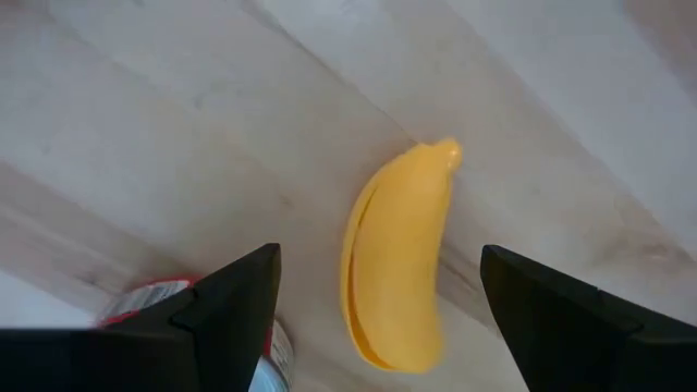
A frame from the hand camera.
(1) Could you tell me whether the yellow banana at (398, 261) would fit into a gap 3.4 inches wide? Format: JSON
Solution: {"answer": true}
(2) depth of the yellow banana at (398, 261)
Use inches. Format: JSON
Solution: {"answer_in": 4.9}
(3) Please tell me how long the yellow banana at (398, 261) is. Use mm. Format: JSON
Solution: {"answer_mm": 84}
